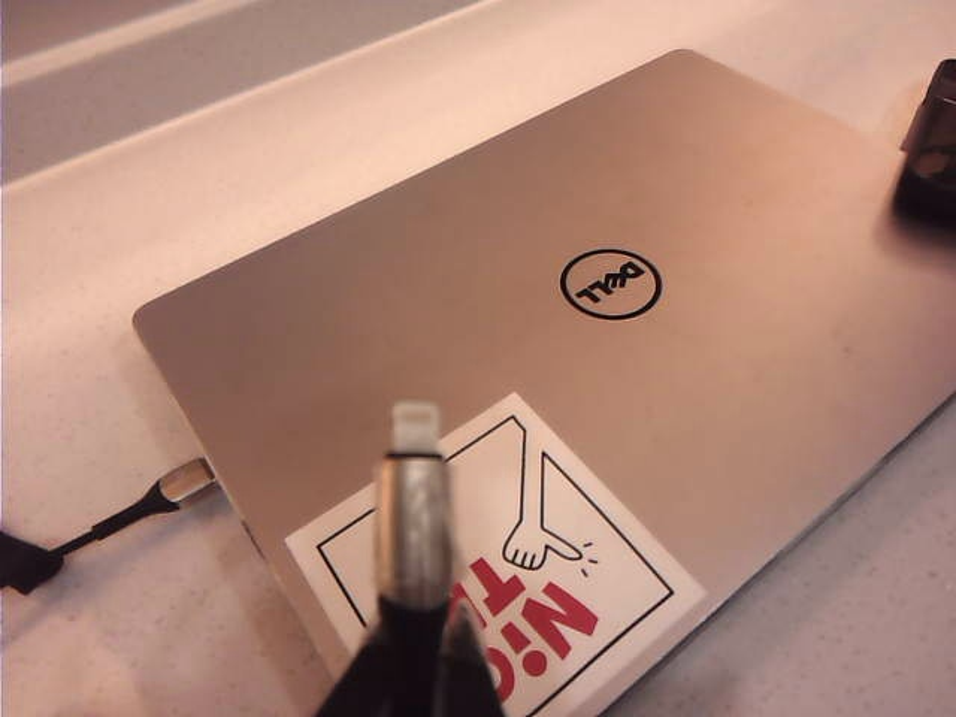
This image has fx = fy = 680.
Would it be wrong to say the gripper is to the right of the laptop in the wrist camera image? Yes.
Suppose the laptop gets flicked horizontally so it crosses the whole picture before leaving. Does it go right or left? Left.
